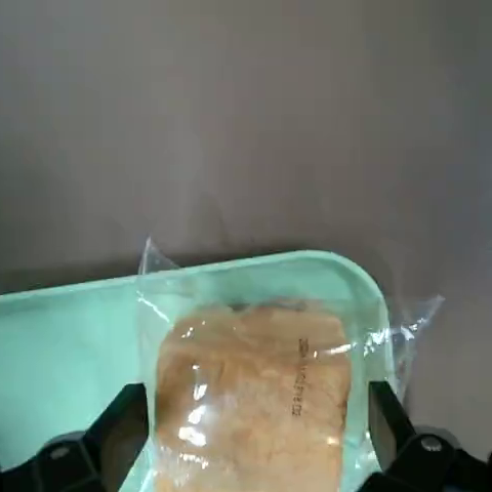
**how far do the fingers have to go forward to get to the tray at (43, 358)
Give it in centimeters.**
3.9 cm

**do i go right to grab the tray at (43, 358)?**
nope

